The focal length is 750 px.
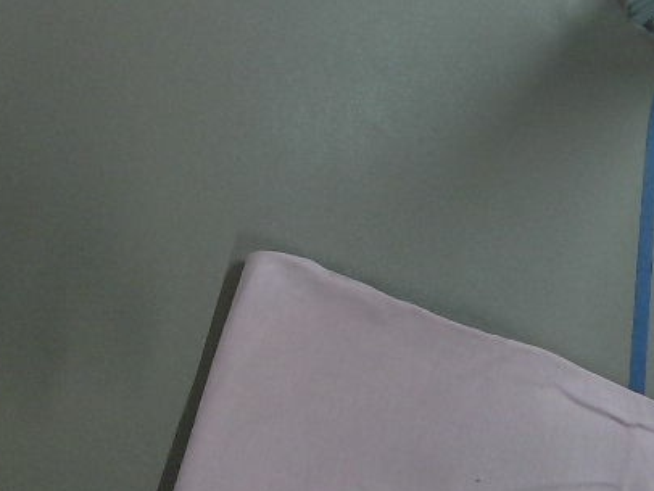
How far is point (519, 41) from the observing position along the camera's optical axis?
1.207ft

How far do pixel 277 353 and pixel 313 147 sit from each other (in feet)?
0.274

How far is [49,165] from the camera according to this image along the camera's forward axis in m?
0.244

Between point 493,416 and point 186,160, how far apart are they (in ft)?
0.514

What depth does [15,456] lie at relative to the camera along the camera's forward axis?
0.218 meters

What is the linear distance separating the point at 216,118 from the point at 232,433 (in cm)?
11.5

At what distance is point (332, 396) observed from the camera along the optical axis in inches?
10.71

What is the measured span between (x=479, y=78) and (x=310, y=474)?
0.639ft

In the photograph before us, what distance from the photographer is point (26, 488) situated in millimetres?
218

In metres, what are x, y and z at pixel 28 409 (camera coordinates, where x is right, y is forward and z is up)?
(-0.090, 0.223, -0.050)

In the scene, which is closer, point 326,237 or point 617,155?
point 326,237

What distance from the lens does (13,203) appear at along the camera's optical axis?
0.235 meters

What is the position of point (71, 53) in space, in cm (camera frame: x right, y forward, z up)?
(-9.0, 25.7, 6.7)

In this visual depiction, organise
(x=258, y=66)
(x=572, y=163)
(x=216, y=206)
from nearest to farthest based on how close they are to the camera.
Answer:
(x=216, y=206), (x=258, y=66), (x=572, y=163)

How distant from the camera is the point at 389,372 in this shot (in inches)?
11.24

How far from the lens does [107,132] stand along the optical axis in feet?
0.841

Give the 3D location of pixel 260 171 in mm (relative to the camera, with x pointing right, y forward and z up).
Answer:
(-25, 282, 28)

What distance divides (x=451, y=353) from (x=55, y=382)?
0.151 meters

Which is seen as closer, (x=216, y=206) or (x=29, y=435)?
(x=29, y=435)

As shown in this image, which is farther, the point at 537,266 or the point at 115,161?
the point at 537,266

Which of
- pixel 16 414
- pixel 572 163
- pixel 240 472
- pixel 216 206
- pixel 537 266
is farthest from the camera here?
pixel 572 163

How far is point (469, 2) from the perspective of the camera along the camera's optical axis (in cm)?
35.8

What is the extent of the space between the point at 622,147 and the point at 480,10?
101 mm
